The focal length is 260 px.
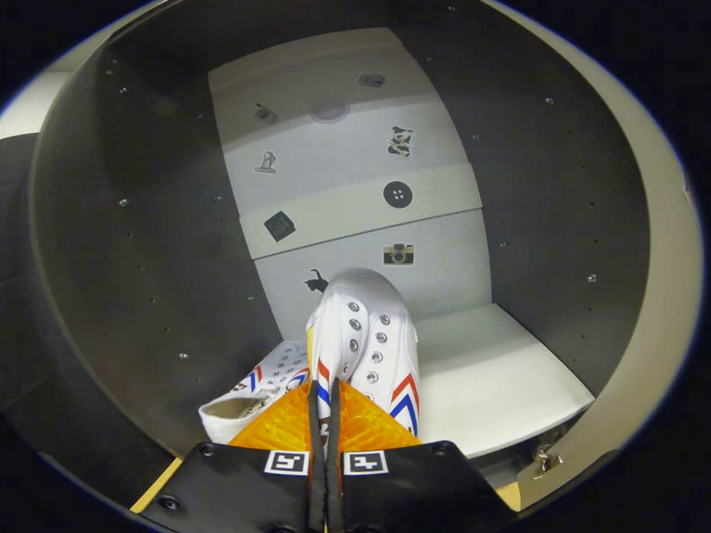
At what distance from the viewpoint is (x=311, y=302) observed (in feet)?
1.17

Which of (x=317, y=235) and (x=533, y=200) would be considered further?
(x=317, y=235)

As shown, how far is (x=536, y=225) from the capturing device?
0.690 ft

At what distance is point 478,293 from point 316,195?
11.06 inches

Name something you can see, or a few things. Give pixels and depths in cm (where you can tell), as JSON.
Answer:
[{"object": "open shoe cabinet", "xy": [149, 243], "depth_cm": 16.7}, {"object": "white sneaker", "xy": [370, 332]}, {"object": "white shelf", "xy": [505, 377], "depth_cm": 19.6}, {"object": "metal hinge", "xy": [548, 459]}]

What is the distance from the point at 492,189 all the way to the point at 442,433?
30.5 cm

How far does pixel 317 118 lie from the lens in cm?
31.2

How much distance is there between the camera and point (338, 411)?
10.2cm

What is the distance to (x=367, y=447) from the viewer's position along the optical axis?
7.5 centimetres

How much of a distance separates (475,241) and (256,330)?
0.33 meters

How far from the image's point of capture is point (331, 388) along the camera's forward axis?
126 mm

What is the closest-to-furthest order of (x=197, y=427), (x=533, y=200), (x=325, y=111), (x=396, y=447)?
1. (x=396, y=447)
2. (x=197, y=427)
3. (x=533, y=200)
4. (x=325, y=111)

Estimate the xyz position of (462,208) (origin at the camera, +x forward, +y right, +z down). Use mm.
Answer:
(327, 148, -92)

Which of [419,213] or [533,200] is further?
[419,213]

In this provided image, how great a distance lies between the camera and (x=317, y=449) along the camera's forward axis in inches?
2.80

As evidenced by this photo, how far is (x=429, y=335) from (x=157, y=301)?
11.88 inches

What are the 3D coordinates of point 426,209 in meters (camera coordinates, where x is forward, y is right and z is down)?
(0.331, 0.095, -0.087)

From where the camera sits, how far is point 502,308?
1.064 ft
